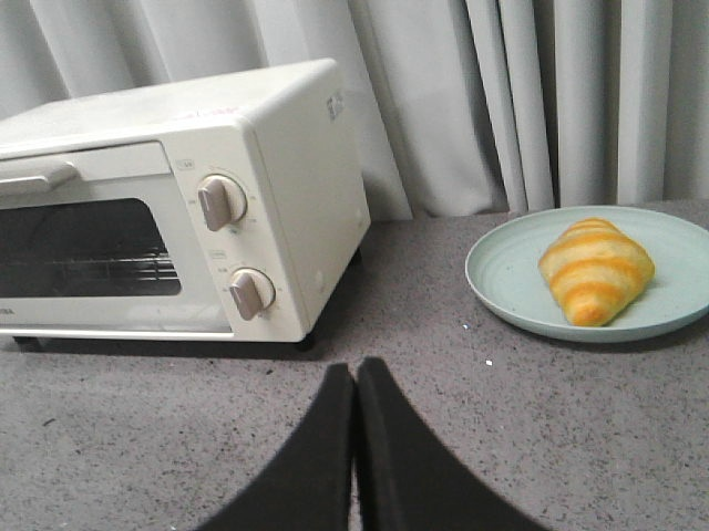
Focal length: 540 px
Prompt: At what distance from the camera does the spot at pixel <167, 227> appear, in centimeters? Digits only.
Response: 40

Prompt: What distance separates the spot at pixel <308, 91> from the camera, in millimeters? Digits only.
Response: 434

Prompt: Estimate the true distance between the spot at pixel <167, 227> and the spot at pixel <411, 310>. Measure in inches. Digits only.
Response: 9

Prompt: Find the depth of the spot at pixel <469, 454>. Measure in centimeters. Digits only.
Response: 33

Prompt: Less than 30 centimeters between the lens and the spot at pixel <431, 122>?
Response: No.

